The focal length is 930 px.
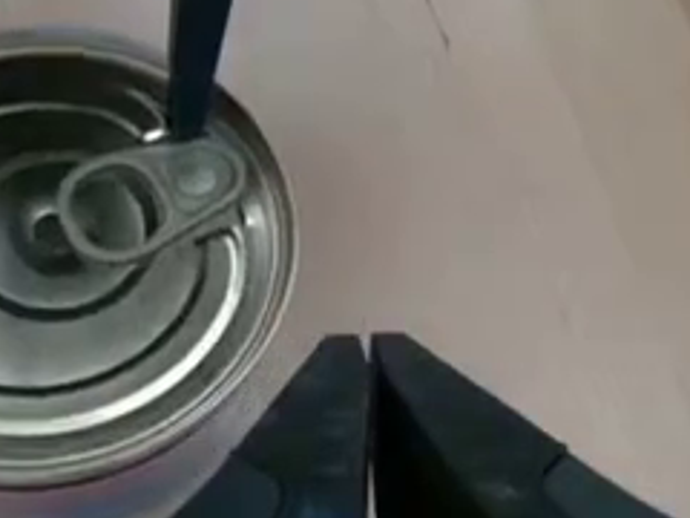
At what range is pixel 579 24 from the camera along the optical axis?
0.883ft

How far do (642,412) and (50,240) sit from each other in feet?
0.440

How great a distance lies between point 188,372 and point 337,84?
0.352 feet

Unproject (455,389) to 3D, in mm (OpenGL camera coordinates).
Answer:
(10, -12, -91)

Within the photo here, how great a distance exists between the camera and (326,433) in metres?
0.080

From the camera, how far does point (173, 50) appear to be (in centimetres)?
17.3

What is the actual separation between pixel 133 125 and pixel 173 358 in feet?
0.159

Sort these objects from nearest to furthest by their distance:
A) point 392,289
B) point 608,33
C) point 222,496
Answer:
point 222,496 → point 392,289 → point 608,33

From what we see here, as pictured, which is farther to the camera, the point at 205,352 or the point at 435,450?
the point at 205,352

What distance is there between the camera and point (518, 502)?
68 millimetres

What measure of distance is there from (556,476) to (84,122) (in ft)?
0.432

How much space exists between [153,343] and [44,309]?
20 millimetres

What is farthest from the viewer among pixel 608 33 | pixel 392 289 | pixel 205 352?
pixel 608 33

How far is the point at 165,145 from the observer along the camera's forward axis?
0.176 m

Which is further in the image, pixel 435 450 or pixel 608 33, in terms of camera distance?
pixel 608 33

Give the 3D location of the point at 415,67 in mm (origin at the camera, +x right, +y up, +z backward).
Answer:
(18, 51, -250)

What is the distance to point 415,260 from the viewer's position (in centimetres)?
22.2

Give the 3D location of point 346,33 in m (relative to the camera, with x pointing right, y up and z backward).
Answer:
(0.000, 0.061, -0.251)

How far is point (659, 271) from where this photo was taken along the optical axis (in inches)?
9.20

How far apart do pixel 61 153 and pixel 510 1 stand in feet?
0.481

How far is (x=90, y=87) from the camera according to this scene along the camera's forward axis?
0.179m

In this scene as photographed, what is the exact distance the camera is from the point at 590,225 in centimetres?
23.6

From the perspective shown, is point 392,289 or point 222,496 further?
point 392,289
